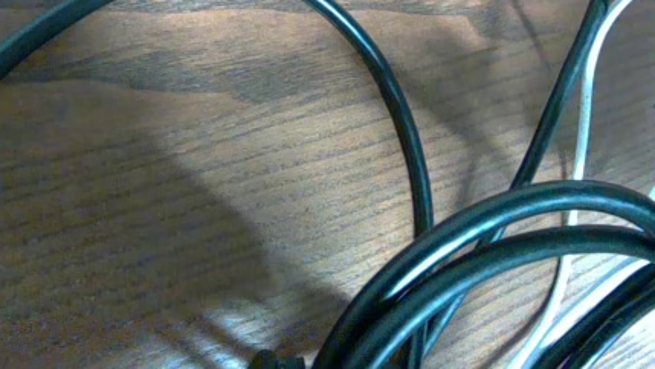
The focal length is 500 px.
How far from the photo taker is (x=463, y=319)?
0.150 meters

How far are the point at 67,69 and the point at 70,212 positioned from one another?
0.030 m

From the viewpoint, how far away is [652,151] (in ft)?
0.651

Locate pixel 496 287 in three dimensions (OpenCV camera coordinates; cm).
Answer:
(5.3, 3.3, 15.8)

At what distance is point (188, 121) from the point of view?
0.114 m

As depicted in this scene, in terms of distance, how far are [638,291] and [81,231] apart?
12.7 cm

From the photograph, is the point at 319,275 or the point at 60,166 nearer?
the point at 60,166

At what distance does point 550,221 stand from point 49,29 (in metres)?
0.157

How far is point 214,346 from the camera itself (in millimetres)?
115

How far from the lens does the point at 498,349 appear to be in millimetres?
157

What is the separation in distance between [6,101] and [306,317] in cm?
8.3

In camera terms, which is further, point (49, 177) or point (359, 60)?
point (359, 60)

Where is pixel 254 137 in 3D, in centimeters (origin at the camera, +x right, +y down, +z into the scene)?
(-1.8, -1.1, 12.2)

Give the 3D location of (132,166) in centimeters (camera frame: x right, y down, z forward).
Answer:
(-4.3, -0.4, 10.8)

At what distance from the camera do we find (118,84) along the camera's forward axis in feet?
0.353

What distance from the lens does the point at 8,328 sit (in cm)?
9.5

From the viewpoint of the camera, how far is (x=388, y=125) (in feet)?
0.461

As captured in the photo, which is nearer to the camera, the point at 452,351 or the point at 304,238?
the point at 304,238

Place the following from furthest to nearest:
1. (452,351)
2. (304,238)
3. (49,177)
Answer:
(452,351), (304,238), (49,177)

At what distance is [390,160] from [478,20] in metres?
0.056

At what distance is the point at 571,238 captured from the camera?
96 mm

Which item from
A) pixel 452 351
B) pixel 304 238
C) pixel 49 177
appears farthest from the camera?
pixel 452 351

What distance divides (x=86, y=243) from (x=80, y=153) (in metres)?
0.019
